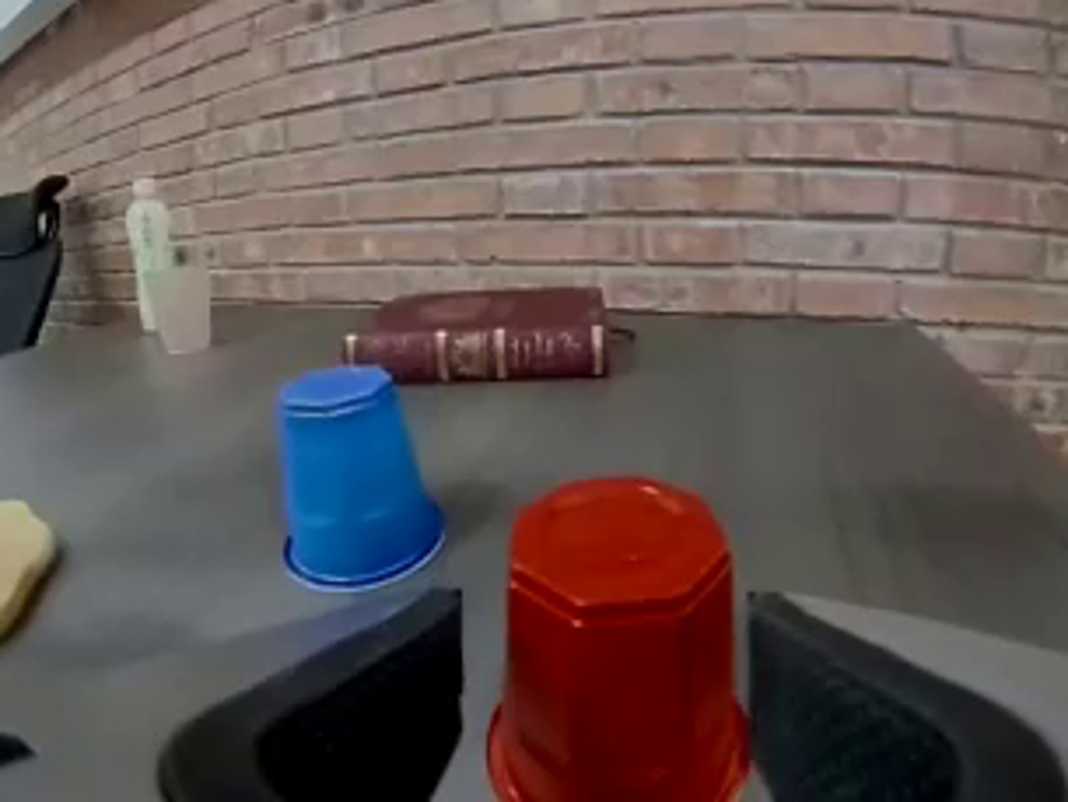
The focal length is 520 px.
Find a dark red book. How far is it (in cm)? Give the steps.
Location: (435, 337)
Edges: (344, 341), (606, 330)
Size in the image = sqrt((606 - 344)**2 + (341 - 330)**2) = 262 px
True size ~ 21.9 cm
Depth = focal length * true size / size in the image = 520 * 21.9 / 262 = 43.5 cm
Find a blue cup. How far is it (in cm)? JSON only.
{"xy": [358, 513], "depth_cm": 19.5}
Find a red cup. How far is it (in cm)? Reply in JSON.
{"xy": [614, 744], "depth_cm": 9.4}
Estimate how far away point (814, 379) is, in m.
0.408
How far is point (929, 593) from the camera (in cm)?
17.9
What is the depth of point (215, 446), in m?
0.314
